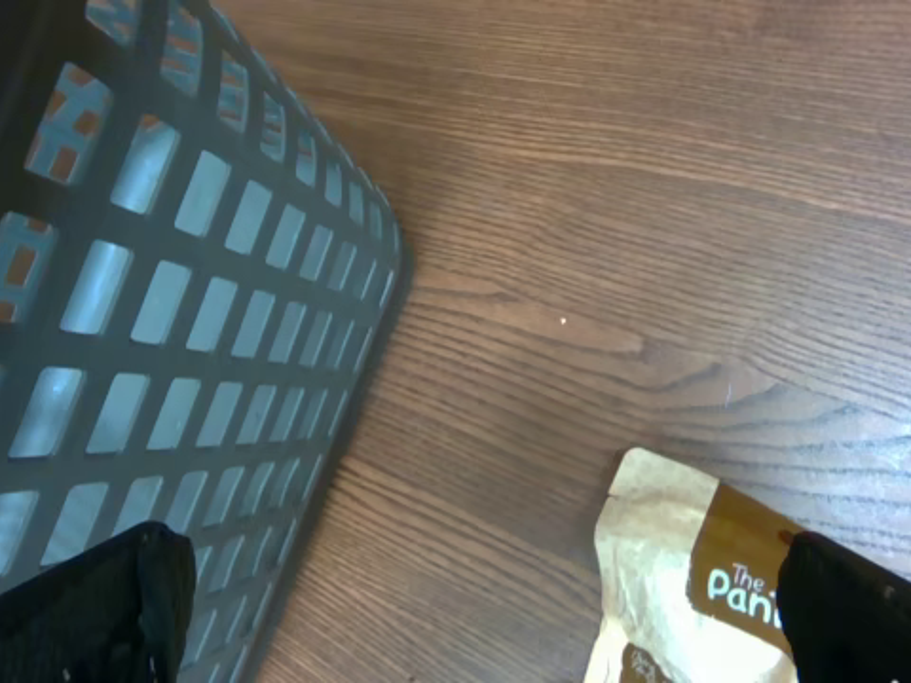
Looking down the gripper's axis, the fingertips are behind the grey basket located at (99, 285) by 8.4 cm.
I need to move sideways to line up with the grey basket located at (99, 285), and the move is 10.2 cm to the left.
